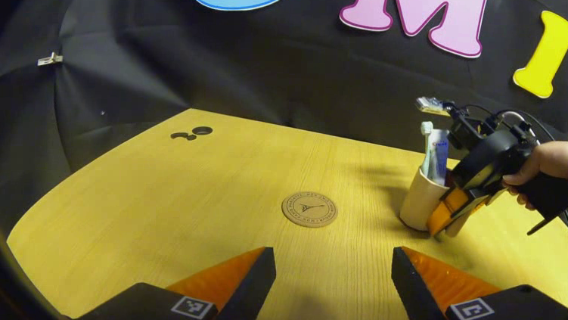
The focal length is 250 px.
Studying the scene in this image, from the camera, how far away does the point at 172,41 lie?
0.530 metres

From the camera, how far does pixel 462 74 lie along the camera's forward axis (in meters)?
0.450

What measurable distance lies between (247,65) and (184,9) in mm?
254

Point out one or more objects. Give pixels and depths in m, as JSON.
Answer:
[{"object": "yellow wooden table", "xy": [156, 208], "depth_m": 0.319}, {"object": "white toothpaste tube", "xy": [439, 159], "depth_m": 0.290}, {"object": "round cork coaster", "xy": [309, 209], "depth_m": 0.365}, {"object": "beige cup", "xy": [417, 204], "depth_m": 0.321}]

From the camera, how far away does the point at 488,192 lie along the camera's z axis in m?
0.225

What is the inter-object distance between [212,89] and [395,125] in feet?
1.715

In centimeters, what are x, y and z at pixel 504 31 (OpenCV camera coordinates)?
(52.7, -37.0, 33.0)

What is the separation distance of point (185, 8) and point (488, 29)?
76.3 centimetres

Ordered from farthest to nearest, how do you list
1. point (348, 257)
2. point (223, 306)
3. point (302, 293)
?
1. point (348, 257)
2. point (302, 293)
3. point (223, 306)

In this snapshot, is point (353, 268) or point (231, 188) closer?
point (353, 268)

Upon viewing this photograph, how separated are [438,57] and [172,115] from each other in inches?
29.97

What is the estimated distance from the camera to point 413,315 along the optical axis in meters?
0.086

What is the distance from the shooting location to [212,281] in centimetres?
11.3

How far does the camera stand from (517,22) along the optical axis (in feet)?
0.964

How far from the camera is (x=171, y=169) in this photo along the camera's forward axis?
1.372ft

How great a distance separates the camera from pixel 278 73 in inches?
22.50

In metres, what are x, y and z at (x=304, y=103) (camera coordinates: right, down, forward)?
(0.050, -0.169, 0.619)

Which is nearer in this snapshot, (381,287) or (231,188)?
(381,287)
